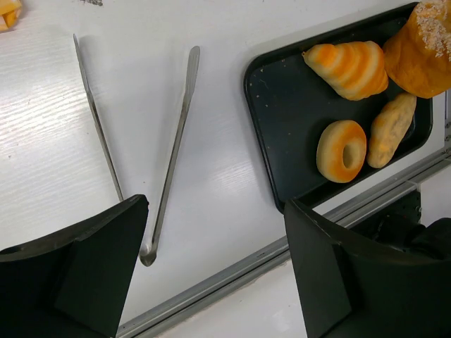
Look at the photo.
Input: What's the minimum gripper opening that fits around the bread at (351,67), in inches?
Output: 3.7
